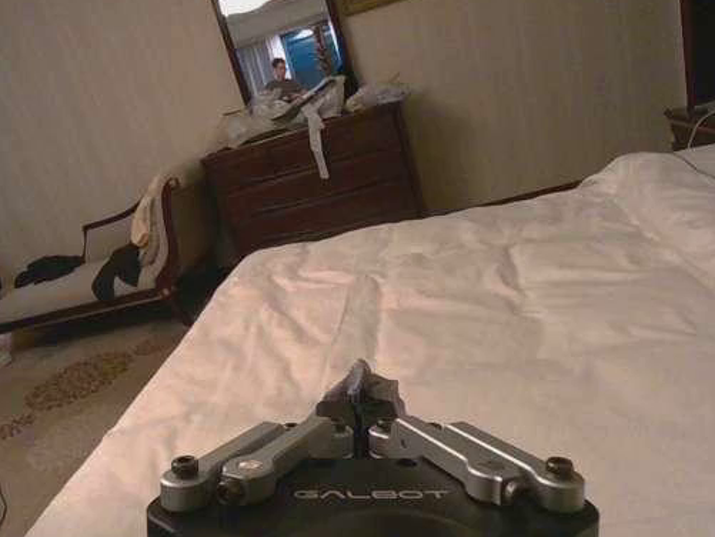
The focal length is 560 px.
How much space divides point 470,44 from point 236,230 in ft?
5.84

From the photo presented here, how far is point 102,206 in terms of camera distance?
390.0 centimetres

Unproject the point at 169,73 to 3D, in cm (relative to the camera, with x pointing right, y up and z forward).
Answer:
(-121.4, 125.6, 354.3)

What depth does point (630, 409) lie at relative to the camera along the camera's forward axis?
26.89 inches

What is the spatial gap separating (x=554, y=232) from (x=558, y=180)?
2439mm

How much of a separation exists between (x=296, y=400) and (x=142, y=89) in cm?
330.8

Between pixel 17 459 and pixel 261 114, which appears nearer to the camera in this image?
pixel 17 459

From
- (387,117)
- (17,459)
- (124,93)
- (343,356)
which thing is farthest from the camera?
(124,93)

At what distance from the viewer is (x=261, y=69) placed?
135.60 inches

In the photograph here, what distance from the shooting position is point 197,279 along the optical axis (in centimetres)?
384.4

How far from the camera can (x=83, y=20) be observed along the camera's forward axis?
3.47m

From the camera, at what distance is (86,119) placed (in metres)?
3.69

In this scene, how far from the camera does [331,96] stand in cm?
311.7

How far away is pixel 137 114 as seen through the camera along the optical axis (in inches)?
143.74

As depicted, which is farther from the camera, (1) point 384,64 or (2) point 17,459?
(1) point 384,64

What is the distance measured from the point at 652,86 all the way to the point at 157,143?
310.8cm

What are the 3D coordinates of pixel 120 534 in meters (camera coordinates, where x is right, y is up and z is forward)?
(-0.312, -0.351, 0.705)

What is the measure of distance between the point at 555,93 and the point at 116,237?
3.04m

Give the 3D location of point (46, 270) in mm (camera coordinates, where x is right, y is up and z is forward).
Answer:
(-2254, -15, 3900)

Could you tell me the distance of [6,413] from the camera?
278.2 cm

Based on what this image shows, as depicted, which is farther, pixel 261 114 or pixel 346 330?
pixel 261 114

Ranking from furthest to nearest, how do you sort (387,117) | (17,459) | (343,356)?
(387,117)
(17,459)
(343,356)

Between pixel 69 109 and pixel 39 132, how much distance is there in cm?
29.6
